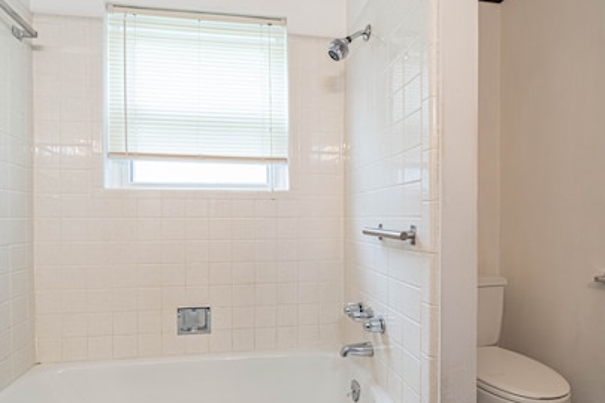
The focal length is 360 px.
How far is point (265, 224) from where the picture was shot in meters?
1.78

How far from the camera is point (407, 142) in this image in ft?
3.97

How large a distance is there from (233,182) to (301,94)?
563 mm

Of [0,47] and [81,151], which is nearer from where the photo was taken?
[0,47]

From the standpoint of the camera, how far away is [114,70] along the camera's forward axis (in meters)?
1.68

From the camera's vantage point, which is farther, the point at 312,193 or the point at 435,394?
the point at 312,193

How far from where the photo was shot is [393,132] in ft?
4.32

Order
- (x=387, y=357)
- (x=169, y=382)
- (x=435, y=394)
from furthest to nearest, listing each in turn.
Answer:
(x=169, y=382), (x=387, y=357), (x=435, y=394)

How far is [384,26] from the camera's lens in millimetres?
1412

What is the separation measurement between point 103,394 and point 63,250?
0.67 metres

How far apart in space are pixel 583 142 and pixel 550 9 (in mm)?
721

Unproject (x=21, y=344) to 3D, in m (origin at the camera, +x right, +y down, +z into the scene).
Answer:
(-1.18, 0.60, 1.44)

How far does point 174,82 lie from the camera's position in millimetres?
1738

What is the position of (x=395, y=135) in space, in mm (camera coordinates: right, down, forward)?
(322, -232, 1304)

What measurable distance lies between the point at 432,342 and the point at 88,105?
1705 millimetres

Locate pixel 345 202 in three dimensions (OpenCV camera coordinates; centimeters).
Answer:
(21, 1, 185)

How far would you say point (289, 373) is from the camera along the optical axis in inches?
67.1

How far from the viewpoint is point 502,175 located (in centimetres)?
220

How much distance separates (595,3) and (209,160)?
1878mm

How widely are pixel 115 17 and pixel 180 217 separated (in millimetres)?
979

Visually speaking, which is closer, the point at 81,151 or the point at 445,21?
the point at 445,21

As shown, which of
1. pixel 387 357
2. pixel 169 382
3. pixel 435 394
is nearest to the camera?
pixel 435 394

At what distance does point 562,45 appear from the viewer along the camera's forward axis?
1849mm
